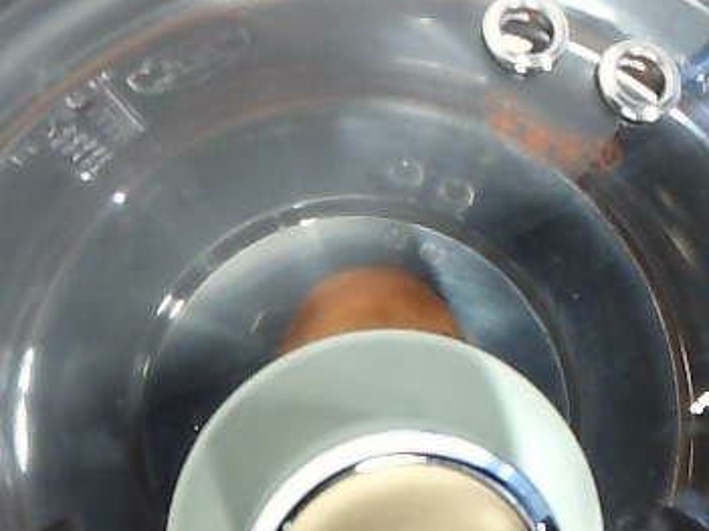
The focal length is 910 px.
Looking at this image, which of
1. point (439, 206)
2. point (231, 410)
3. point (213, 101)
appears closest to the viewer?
point (231, 410)

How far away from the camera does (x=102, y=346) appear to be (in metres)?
0.27

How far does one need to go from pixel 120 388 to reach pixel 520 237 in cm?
12.7

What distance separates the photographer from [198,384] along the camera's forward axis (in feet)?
0.91

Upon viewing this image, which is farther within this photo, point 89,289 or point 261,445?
point 89,289

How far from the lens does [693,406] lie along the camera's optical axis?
262 mm

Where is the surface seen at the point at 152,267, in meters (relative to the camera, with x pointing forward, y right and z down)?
(0.265, -0.058, 0.001)

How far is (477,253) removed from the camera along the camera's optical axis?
11.02 inches

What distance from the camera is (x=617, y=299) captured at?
27.3 centimetres

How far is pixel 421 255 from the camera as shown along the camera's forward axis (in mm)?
280

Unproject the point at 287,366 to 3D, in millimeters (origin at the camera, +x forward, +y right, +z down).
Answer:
(141, -10, 16)

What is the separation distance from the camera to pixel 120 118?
21.2 centimetres

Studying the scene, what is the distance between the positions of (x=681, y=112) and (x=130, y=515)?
0.621ft

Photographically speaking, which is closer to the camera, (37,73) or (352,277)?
(37,73)

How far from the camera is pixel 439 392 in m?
0.13

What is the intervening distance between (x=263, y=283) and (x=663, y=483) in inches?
5.28

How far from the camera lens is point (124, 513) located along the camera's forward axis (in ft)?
0.88

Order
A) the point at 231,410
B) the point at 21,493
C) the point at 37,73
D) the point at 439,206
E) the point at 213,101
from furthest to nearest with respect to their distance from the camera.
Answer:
1. the point at 439,206
2. the point at 21,493
3. the point at 213,101
4. the point at 37,73
5. the point at 231,410

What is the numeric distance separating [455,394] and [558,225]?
0.15 meters

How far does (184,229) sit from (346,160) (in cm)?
5.0

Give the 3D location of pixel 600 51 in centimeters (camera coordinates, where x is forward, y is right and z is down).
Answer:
(17.4, 4.6, -4.0)

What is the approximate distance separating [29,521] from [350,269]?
0.11 metres

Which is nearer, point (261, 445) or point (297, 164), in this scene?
point (261, 445)
